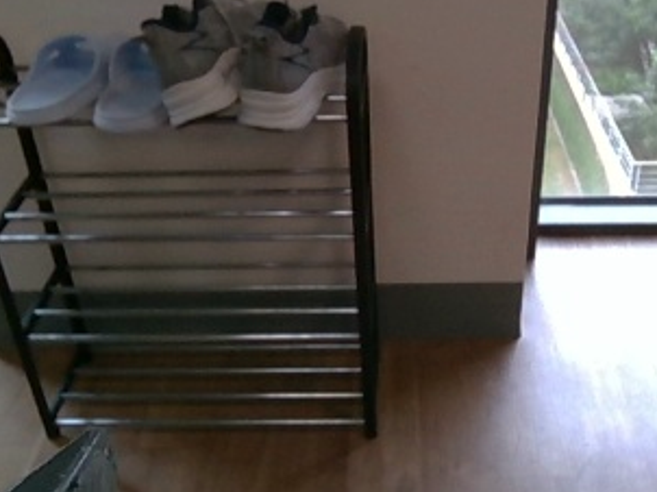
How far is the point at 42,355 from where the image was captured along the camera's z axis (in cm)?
141.4

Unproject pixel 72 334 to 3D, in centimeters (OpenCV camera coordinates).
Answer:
(-39.6, 13.8, 138.6)

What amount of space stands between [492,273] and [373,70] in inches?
14.71

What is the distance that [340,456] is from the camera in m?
1.191

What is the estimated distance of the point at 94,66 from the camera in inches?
42.13

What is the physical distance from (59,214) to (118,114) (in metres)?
0.337

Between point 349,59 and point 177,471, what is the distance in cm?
59.3

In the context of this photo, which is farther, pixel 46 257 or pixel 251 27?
pixel 46 257

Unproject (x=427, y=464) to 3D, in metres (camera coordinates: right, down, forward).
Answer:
(0.136, 0.299, 1.171)

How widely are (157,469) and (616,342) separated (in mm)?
739

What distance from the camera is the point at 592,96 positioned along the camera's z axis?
1.584m

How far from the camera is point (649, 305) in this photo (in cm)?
146.0

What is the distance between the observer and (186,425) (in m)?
1.227

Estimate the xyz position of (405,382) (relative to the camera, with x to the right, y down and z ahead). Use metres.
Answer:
(0.119, 0.209, 1.321)

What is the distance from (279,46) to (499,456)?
621 millimetres

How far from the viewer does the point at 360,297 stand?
1.164 m

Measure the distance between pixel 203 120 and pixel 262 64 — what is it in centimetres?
9.8

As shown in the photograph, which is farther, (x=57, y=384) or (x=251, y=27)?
(x=57, y=384)

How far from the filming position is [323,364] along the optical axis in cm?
134.4

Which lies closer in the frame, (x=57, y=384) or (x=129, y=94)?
(x=129, y=94)

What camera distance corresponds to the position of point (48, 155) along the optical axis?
1265 millimetres
